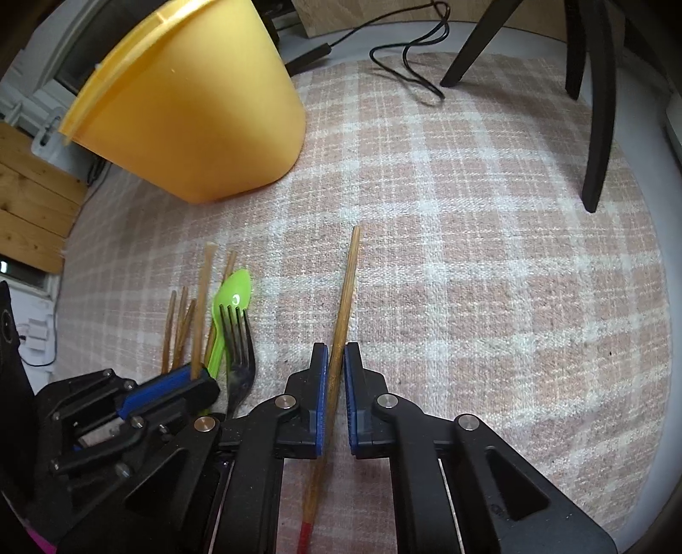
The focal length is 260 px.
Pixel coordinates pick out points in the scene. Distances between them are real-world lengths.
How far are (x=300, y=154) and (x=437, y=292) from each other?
5.32 inches

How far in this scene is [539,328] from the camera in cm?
10.4

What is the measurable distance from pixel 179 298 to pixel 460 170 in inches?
8.57

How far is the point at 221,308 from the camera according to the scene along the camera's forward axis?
149 mm

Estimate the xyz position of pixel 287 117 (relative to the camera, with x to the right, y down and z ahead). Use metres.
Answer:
(-0.032, -0.107, 0.144)

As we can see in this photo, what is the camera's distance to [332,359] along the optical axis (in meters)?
0.130

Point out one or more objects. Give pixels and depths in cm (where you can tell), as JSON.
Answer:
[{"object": "fork", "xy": [239, 341], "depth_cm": 14.5}, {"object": "cable", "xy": [408, 68]}, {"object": "pink checked cloth", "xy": [469, 277], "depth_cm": 12.2}, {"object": "yellow tub", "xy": [192, 119], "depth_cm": 10.0}]

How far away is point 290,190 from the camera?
169 mm

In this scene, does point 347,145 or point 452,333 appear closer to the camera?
point 452,333

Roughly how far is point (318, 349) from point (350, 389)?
30mm

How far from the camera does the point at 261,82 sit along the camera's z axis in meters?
0.108

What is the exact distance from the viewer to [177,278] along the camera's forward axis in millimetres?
184

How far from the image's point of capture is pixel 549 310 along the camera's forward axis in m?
0.104

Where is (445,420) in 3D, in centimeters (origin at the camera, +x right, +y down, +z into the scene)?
(3.5, 4.5, 7.2)

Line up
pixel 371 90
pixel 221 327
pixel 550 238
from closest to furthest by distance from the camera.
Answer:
pixel 550 238 → pixel 221 327 → pixel 371 90

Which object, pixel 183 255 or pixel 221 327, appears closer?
pixel 221 327

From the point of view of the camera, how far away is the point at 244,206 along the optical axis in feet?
0.585

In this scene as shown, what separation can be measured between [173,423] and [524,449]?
0.176 m
